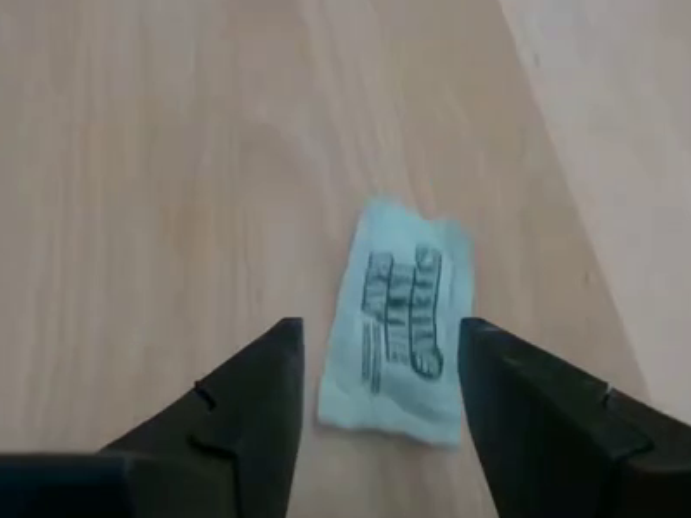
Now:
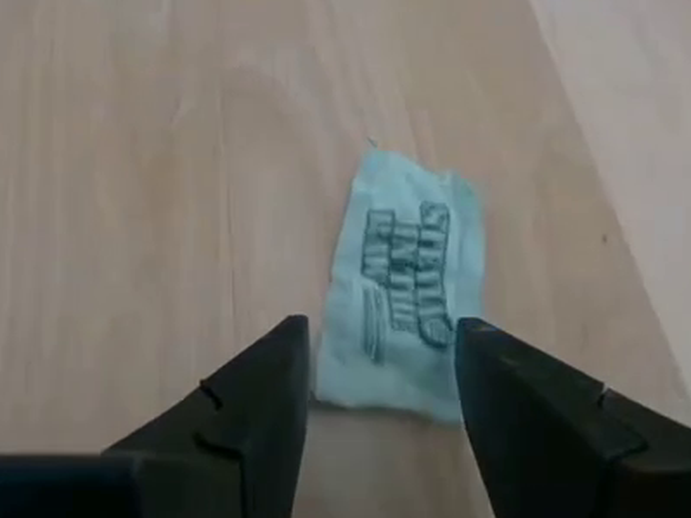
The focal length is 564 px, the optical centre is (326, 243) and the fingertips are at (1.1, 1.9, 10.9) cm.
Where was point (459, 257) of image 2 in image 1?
[450, 295]
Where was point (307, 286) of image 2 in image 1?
[314, 321]
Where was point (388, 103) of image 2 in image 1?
[389, 154]
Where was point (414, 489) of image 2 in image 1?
[406, 507]
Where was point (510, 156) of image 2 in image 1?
[498, 202]
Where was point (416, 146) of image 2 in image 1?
[414, 195]
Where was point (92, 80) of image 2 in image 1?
[125, 137]
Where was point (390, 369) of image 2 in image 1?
[385, 395]
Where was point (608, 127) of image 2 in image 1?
[589, 171]
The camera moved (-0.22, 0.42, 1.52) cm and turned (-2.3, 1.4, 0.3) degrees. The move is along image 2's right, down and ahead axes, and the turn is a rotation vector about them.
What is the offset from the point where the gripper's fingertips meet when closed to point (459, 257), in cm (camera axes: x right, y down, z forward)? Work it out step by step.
In image 1: (450, 295)
Lens distortion: small
Without the rotation = (450, 295) rotated by (2.3, -1.4, -0.3) degrees = (436, 271)
Shift in x = 436 - 459 = -23 px
Pixels from centre = 436 - 326 = 110 px
Depth = (focal length * move right - pixels from centre * move ahead) / shift = (564 * (-0.22) - 110 * 1.52) / (-23) = (-124.08 - 167.2) / (-23) = -291.28 / (-23) = 12.7 cm
Right of the camera = (x - centre x) * depth / focal length = (459 - 326) * 12.7 / 564 = 3.0 cm
Down from the camera = (y - centre y) * depth / focal length = (257 - 243) * 12.7 / 564 = 0.3 cm
From the fingertips = (right, down, depth) - fingertips = (3.0, 0.3, 12.7) - (1.1, 1.9, 10.9) = (1.9, -1.6, 1.8) cm
Is that point where the fingertips would close? no
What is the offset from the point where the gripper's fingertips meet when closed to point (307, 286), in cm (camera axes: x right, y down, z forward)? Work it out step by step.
In image 1: (314, 321)
Lens distortion: small, but the point shifts too little to triangulate reliably
Depth ~ 11.8 cm
Right of the camera = (x - centre x) * depth / focal length = (307 - 326) * 11.8 / 564 = -0.4 cm
Down from the camera = (y - centre y) * depth / focal length = (286 - 243) * 11.8 / 564 = 0.9 cm
From the fingertips = (right, down, depth) - fingertips = (-0.4, 0.9, 11.8) - (1.1, 1.9, 10.9) = (-1.5, -1.0, 0.9) cm
Is that point where the fingertips would close? maybe
